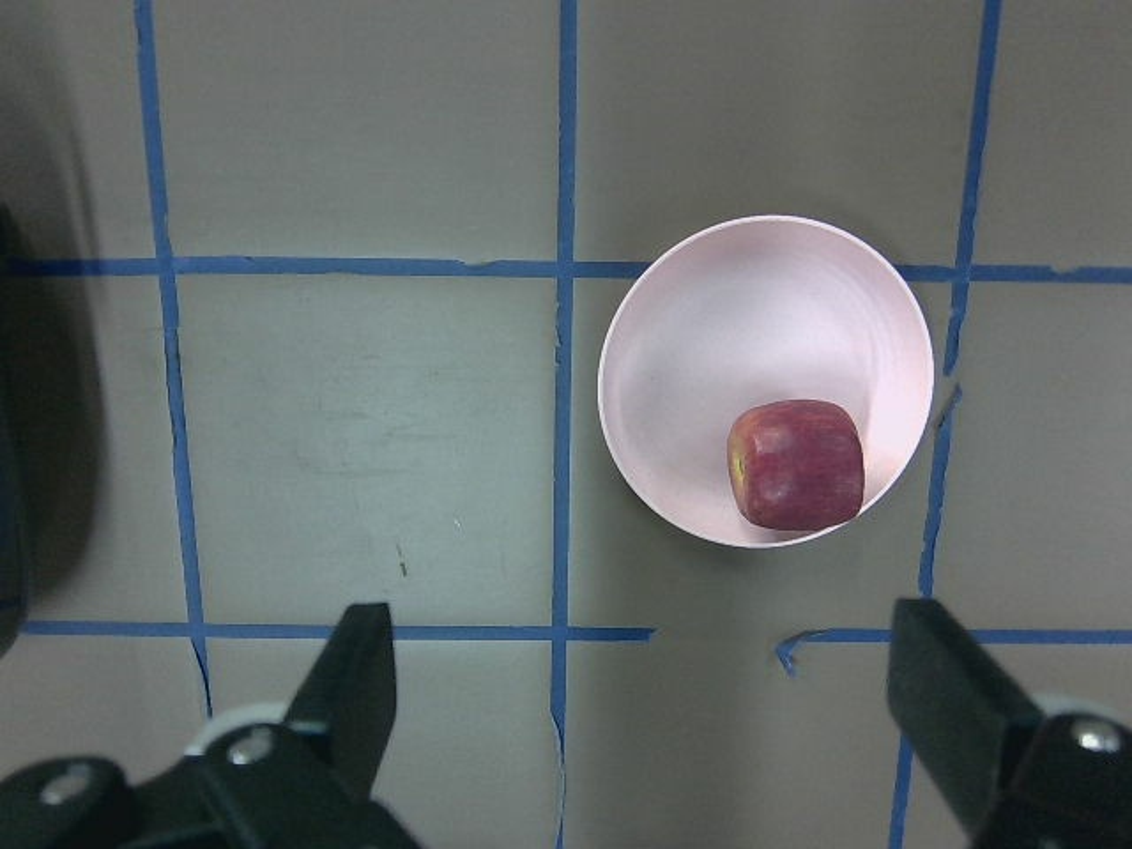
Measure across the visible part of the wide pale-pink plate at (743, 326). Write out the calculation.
True span ≈ 19.5 cm
Edges: (598, 382), (933, 382)
Span in the image = 933 - 598 = 335 px
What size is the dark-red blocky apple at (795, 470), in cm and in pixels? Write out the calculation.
True span ≈ 7.5 cm
Edges: (795, 400), (795, 535)
Span in the image = 535 - 400 = 135 px
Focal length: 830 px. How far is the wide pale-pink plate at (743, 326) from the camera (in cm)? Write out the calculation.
Depth = focal length * true span / span in the image = 830 * 19.5 / 335 = 48.3 cm
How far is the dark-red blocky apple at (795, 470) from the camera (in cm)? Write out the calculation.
Depth = focal length * true span / span in the image = 830 * 7.5 / 135 = 46.1 cm
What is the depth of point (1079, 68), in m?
0.471
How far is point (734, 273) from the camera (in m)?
0.488
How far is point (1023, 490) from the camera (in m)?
0.526
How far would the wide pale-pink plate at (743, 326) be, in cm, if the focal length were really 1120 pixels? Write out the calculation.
Depth = focal length * true span / span in the image = 1120 * 19.5 / 335 = 65.2 cm
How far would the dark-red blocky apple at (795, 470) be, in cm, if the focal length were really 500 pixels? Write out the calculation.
Depth = focal length * true span / span in the image = 500 * 7.5 / 135 = 27.8 cm
